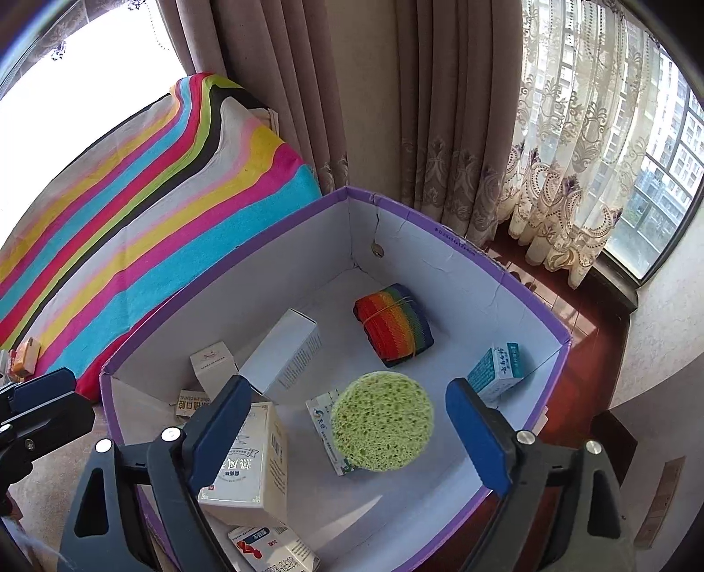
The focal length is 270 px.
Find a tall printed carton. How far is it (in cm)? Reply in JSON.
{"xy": [251, 458], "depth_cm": 16.0}
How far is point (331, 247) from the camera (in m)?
0.30
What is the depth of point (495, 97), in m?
0.46
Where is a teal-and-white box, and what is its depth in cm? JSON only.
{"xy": [496, 370], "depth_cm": 18.8}
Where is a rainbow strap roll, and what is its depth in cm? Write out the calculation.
Location: (393, 324)
Opposite edges: (377, 291), (412, 357)
Apparent size = sqrt((412 - 377)**2 + (357 - 291)**2) = 75 px
Physical size ~ 7.6 cm
Distance = focal length * physical size / apparent size = 270 * 7.6 / 75 = 27.4 cm
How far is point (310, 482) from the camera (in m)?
0.21
